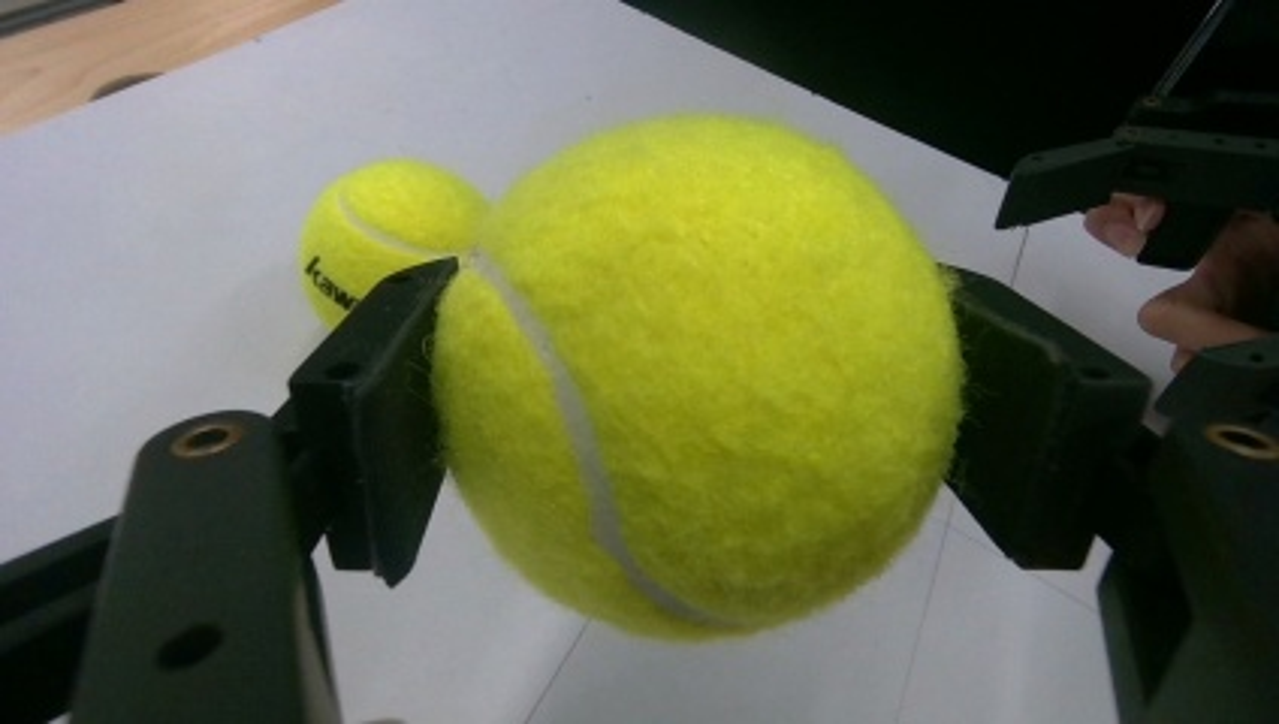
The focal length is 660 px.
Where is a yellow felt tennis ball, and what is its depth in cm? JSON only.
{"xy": [698, 369], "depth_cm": 7.2}
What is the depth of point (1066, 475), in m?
0.080
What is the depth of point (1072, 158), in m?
0.208
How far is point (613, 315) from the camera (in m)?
0.074
